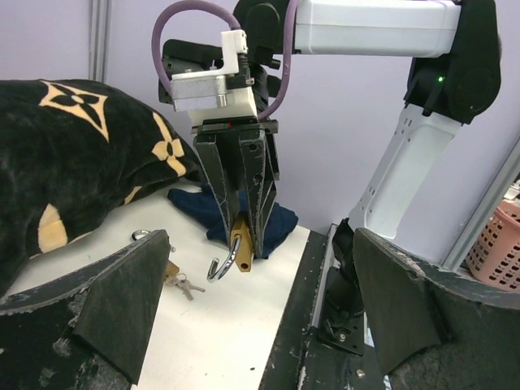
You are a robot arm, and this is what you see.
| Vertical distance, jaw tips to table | 27 centimeters. |
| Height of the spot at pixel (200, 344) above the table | 0 centimeters. |
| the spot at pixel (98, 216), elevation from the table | 6 centimeters. |
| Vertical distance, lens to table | 35 centimeters. |
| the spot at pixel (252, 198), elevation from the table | 23 centimeters. |
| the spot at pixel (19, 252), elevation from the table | 5 centimeters. |
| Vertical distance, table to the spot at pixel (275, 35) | 37 centimeters. |
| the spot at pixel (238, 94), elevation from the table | 32 centimeters. |
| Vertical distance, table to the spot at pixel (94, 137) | 16 centimeters. |
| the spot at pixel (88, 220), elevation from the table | 6 centimeters. |
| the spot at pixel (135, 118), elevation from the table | 17 centimeters. |
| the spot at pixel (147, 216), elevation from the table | 0 centimeters. |
